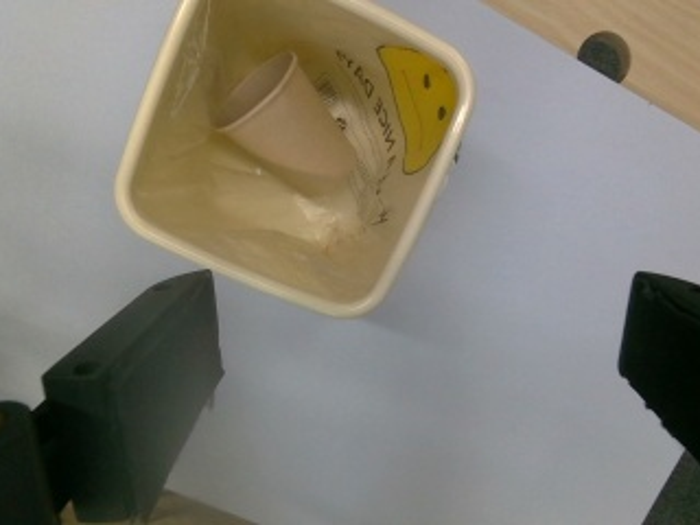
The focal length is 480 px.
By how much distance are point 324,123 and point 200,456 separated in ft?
1.02

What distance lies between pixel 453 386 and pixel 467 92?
27.8 cm

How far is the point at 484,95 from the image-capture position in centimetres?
38.3

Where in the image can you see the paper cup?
(285,117)

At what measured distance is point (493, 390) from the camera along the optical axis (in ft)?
1.41

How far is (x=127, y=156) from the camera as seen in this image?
249 millimetres

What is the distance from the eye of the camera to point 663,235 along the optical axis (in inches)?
15.91

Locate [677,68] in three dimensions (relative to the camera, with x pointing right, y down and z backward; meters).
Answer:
(0.280, -0.166, -0.389)

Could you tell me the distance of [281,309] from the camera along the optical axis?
414 mm

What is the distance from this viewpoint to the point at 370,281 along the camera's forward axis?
0.891ft

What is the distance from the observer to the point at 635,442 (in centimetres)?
43.6

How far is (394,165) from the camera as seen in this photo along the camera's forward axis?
0.34m

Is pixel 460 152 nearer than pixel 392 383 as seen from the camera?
Yes

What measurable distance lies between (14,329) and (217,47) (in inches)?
11.81

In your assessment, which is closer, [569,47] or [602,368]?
[569,47]

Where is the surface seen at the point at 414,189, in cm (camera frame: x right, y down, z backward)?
(3.7, -4.2, -26.9)

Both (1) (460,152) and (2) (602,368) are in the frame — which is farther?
(2) (602,368)

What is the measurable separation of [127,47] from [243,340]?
9.86 inches
